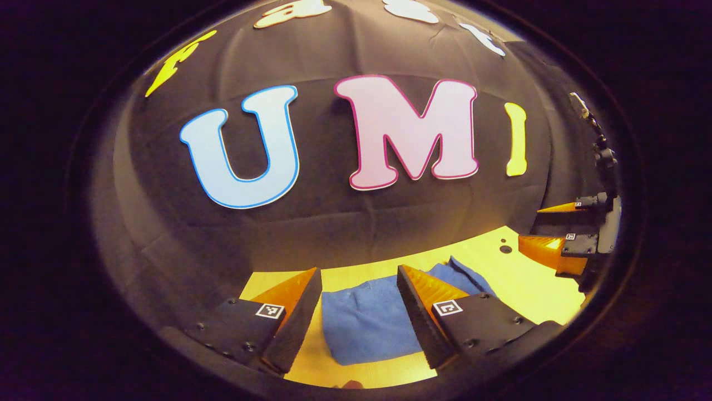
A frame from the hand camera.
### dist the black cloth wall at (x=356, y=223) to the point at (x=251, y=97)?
42.8 cm

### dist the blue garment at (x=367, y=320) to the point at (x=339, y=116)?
52.9 cm

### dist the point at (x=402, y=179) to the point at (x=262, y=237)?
40.9 cm

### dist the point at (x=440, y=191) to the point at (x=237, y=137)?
52.1 cm

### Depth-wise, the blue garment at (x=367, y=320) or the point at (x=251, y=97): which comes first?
the point at (x=251, y=97)

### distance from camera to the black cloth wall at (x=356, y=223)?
46.1 cm

